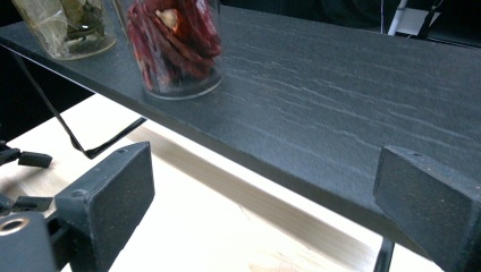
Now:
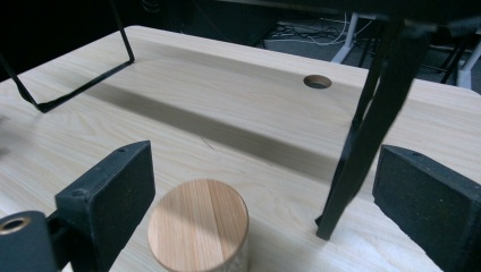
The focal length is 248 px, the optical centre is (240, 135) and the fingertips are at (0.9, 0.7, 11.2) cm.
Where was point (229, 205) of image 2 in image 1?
out of view
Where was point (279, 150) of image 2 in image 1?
[318, 230]
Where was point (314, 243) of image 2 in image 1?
out of view
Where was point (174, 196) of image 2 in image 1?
out of view
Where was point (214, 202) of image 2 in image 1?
out of view
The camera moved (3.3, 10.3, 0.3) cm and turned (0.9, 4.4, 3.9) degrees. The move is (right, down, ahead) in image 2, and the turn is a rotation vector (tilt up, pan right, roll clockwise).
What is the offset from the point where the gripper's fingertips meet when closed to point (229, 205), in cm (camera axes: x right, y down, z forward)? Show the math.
In image 1: out of view, so can't triangulate
Depth ≈ 17.0 cm
Right of the camera = (x - centre x) * depth / focal length = (229 - 240) * 17.0 / 248 = -0.8 cm
Down from the camera = (y - centre y) * depth / focal length = (205 - 135) * 17.0 / 248 = 4.8 cm
Offset = (right, down, depth) - fingertips = (-0.8, 4.8, 17.0) - (0.9, 0.7, 11.2) = (-1.7, 4.1, 5.8) cm
Between the fingers? no
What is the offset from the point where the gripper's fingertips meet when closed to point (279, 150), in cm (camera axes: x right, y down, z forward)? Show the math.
In image 1: (318, 230)
Lens distortion: small
Without the rotation = (318, 230) rotated by (-0.9, -4.4, -3.9) degrees = (304, 228)
Parallax in y = 228 - 150 = 78 px
Pixels from centre = 228 - 135 = 93 px
Depth = (focal length * move down - pixels from centre * move ahead) / parallax = (248 * 10.3 - 93 * 0.3) / 78 = (2554.4 - 27.9) / 78 = 2526.5 / 78 = 32.4 cm
Right of the camera = (x - centre x) * depth / focal length = (279 - 240) * 32.4 / 248 = 5.1 cm
Down from the camera = (y - centre y) * depth / focal length = (150 - 135) * 32.4 / 248 = 2.0 cm
Offset = (right, down, depth) - fingertips = (5.1, 2.0, 32.4) - (0.9, 0.7, 11.2) = (4.2, 1.3, 21.2) cm
Between the fingers? no
